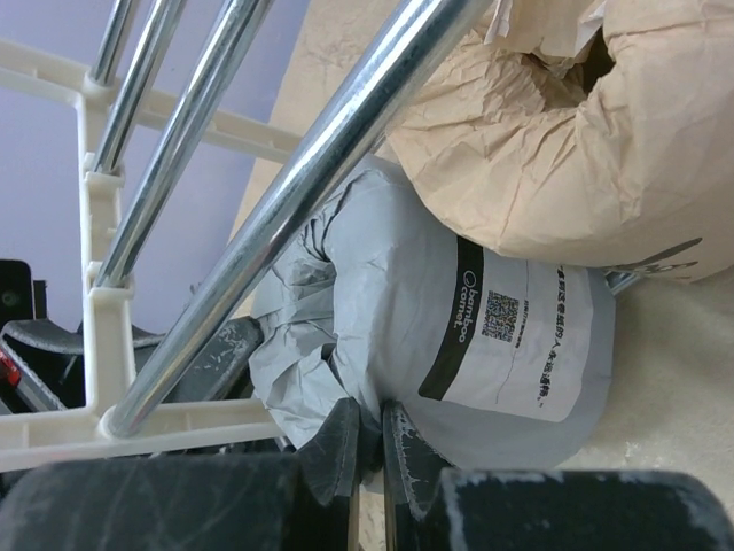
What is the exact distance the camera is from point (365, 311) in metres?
0.14

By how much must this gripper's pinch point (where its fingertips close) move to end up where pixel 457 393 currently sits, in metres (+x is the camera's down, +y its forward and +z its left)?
(-0.001, 0.009, -0.026)

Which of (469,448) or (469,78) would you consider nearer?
(469,78)

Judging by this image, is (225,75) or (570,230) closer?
(570,230)

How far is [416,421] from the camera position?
15.2cm

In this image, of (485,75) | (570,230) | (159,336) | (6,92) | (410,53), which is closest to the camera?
(410,53)

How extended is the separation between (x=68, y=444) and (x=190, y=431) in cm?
3.6

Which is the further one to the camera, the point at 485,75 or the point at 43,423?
the point at 43,423

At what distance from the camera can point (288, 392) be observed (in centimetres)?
17.6

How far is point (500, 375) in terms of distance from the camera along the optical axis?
0.16 meters

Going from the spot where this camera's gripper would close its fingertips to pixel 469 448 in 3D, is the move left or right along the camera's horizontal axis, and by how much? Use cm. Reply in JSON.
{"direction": "right", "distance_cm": 3.2}

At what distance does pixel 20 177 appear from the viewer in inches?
17.71

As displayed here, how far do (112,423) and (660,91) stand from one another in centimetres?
16.6

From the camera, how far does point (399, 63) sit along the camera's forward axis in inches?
2.74

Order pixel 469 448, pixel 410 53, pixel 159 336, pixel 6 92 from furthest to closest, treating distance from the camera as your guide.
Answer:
pixel 6 92 > pixel 159 336 > pixel 469 448 > pixel 410 53

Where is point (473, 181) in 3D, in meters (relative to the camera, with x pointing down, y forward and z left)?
(-0.023, 0.121, -0.026)

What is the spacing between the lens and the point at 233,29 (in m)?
0.12

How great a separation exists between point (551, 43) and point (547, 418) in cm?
12.1

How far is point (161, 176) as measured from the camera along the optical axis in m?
0.15

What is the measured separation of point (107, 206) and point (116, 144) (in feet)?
0.09

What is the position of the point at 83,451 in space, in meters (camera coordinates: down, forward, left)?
(0.054, 0.154, 0.087)

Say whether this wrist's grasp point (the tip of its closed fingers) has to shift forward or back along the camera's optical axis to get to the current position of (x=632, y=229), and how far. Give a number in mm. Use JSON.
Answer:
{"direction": "back", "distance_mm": 56}

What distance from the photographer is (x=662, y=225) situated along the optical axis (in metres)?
0.09

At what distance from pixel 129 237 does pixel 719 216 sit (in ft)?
0.56

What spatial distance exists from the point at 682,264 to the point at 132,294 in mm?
188

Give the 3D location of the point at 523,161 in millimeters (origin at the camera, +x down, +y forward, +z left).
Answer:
(-26, 111, -35)

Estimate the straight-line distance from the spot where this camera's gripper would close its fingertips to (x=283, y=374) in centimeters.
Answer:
4.2
